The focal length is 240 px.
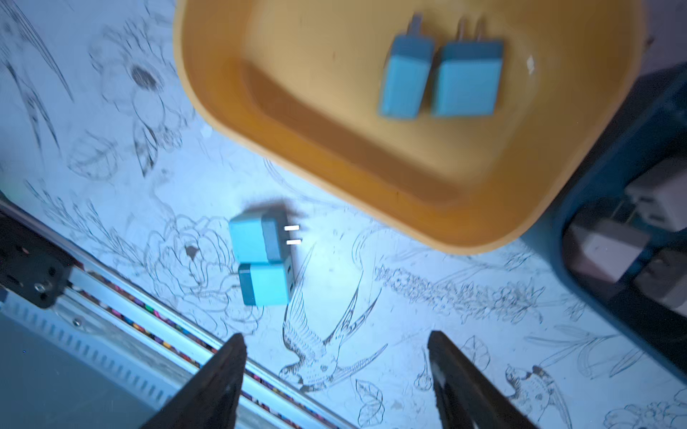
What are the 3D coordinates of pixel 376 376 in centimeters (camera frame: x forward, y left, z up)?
(27.0, -4.3, -17.4)

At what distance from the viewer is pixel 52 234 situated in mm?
253

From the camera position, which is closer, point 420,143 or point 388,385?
point 420,143

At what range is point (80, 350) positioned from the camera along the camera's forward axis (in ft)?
0.93

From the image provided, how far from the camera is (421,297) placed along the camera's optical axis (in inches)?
9.53

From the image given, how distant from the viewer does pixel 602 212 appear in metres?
0.21

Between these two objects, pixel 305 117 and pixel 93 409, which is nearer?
pixel 305 117

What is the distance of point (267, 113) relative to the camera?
20.6 centimetres

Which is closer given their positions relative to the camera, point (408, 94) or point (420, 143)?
point (408, 94)

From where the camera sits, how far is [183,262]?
0.25m

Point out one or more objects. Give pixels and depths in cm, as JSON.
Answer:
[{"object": "yellow tray", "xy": [335, 111], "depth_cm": 20.4}, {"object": "table", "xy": [409, 297], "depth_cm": 24.3}, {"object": "dark blue tray", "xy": [550, 252], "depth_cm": 15.5}]

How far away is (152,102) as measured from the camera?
0.703 feet

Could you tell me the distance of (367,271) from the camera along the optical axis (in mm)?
239

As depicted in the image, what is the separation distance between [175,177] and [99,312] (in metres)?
0.18

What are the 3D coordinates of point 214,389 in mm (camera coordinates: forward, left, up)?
(73, 37, -50)

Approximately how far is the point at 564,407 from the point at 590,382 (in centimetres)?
3.8

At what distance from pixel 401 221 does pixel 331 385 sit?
0.22 meters

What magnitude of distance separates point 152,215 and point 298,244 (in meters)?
0.15
